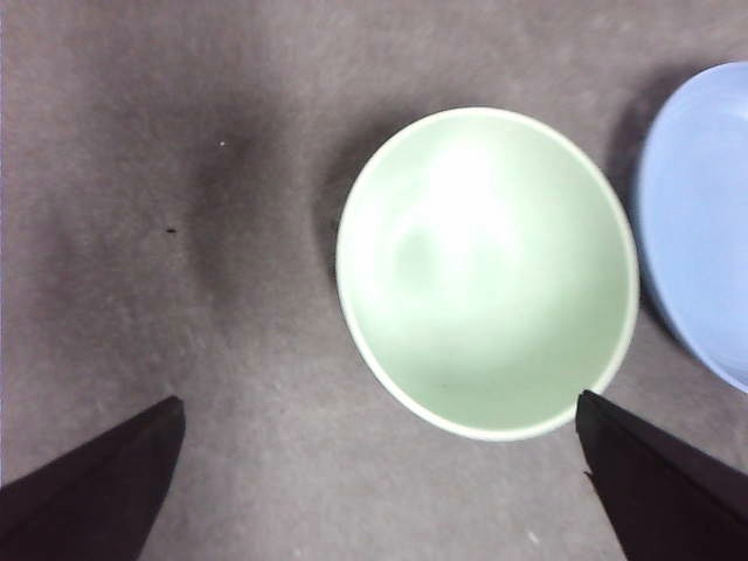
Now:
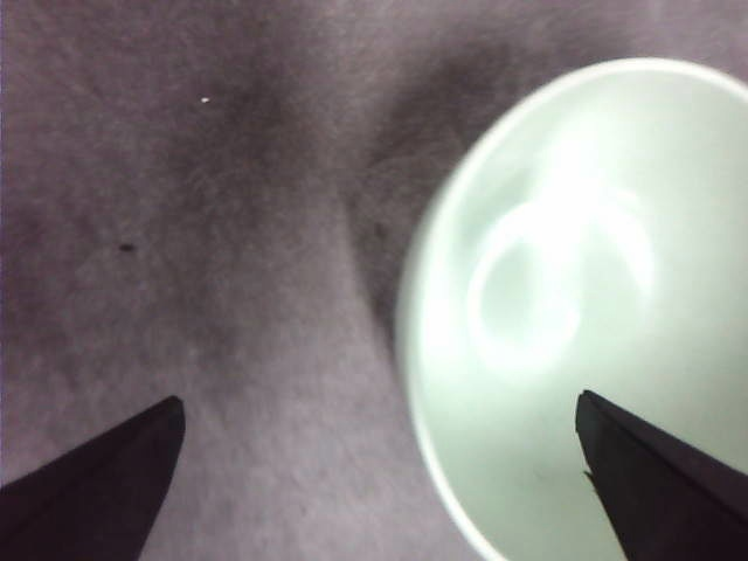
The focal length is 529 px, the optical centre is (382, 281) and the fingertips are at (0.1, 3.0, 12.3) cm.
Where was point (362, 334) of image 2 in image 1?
[322, 292]
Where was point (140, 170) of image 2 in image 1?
[181, 183]
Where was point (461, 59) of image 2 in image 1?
[385, 120]
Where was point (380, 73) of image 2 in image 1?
[332, 127]
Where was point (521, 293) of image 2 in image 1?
[424, 262]
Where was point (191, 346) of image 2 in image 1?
[208, 294]
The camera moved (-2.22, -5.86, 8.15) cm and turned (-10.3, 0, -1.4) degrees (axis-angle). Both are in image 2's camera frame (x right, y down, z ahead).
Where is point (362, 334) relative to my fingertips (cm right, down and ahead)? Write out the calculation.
In image 1: (322, 292)
Lens distortion: small
Without the rotation = (322, 292) rotated by (10.3, 0, 1.4) degrees = (322, 195)
Disparity in y = 195 - 334 = -139 px
Pixels from centre = 195 - 281 = -86 px
Depth = (focal length * move down - pixels from centre * move ahead) / disparity = (529 * (-5.86) - (-86) * 8.15) / (-139) = (-3099.94 - (-700.9)) / (-139) = -2399.04 / (-139) = 17.3 cm
Right of the camera = (x - centre x) * depth / focal length = (362 - 382) * 17.3 / 529 = -0.7 cm
Down from the camera = (y - centre y) * depth / focal length = (334 - 281) * 17.3 / 529 = 1.7 cm
Offset = (right, down, depth) - fingertips = (-0.7, 1.7, 17.3) - (0.1, 3.0, 12.3) = (-0.8, -1.3, 5.0) cm
If I closed now, would that point be between the fingertips? no
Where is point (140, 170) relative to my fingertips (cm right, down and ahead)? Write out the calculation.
In image 1: (181, 183)
Lens distortion: small
Without the rotation = (181, 183) rotated by (10.3, 0, 1.4) degrees = (174, 75)
Disparity in y = 75 - 170 = -95 px
Pixels from centre = 75 - 281 = -206 px
Depth = (focal length * move down - pixels from centre * move ahead) / disparity = (529 * (-5.86) - (-206) * 8.15) / (-95) = (-3099.94 - (-1678.9)) / (-95) = -1421.04 / (-95) = 15.0 cm
Right of the camera = (x - centre x) * depth / focal length = (140 - 382) * 15.0 / 529 = -6.9 cm
Down from the camera = (y - centre y) * depth / focal length = (170 - 281) * 15.0 / 529 = -3.1 cm
Offset = (right, down, depth) - fingertips = (-6.9, -3.1, 15.0) - (0.1, 3.0, 12.3) = (-7.0, -6.1, 2.7) cm
If I closed now, would that point be between the fingertips? no
